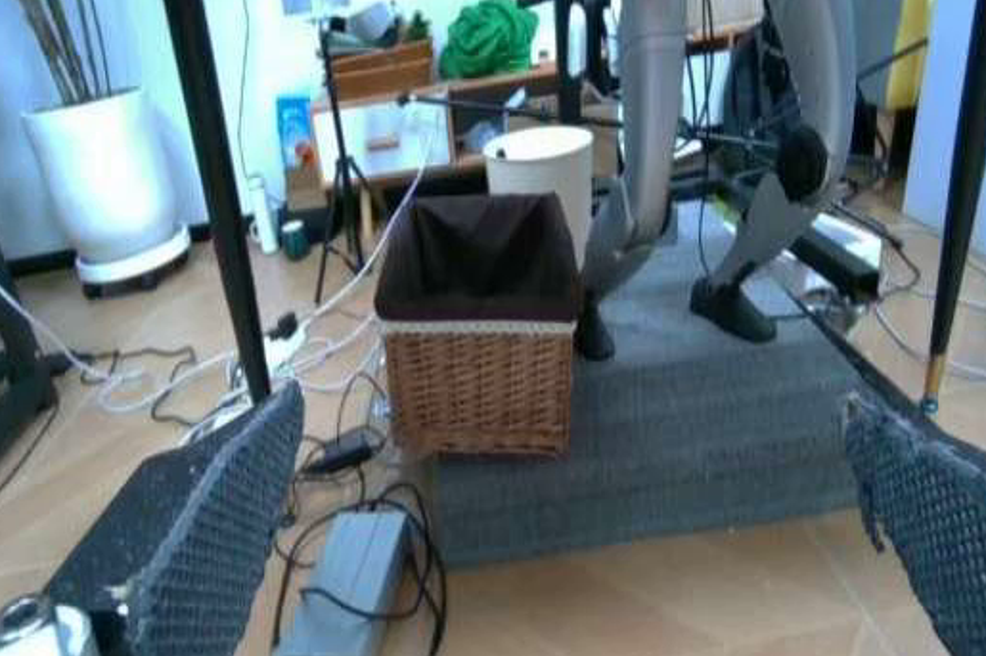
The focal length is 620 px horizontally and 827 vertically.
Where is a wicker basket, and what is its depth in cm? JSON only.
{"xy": [477, 326], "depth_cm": 93.3}
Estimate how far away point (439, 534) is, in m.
1.01
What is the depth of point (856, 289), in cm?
129.6
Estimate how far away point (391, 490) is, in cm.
118.7
